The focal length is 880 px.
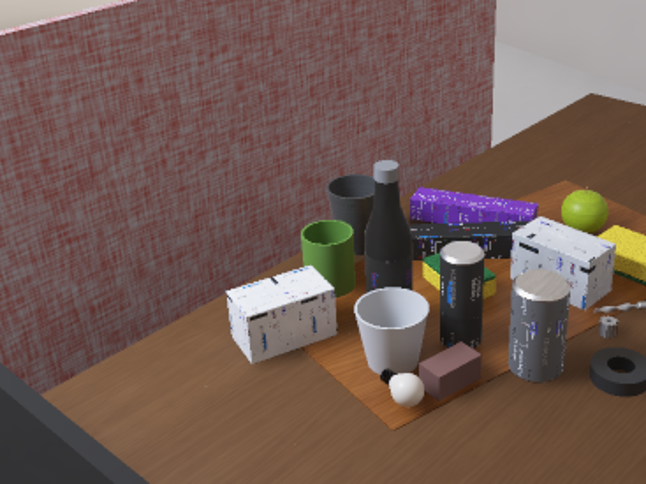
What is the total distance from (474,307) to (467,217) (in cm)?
32.4

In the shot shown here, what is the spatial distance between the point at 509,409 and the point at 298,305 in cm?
28.4

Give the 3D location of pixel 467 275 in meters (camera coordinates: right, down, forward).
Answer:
(0.171, 0.040, 1.039)

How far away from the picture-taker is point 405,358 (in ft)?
3.437

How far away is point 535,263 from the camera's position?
3.907 feet

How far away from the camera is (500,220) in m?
1.342

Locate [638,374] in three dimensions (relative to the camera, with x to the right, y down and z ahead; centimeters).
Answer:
(36.6, 15.4, 101.2)

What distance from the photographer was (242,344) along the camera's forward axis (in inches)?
44.12

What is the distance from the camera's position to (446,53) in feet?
6.183

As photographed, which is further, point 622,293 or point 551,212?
point 551,212

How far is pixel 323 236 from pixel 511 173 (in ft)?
1.491

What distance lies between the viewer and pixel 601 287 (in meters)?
1.170

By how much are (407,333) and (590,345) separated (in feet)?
0.819

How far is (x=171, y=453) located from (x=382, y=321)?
30.1 centimetres

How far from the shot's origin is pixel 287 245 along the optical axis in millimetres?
1711

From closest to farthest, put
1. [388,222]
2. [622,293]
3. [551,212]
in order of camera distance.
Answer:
1. [388,222]
2. [622,293]
3. [551,212]

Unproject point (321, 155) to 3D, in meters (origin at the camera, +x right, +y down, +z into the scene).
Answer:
(-0.003, -0.167, 1.699)

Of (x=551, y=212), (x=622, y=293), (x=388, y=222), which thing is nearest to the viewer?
(x=388, y=222)

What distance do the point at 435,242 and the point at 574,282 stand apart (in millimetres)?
217

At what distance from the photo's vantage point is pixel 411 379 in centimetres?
99.9

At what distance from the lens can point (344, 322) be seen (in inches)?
46.04
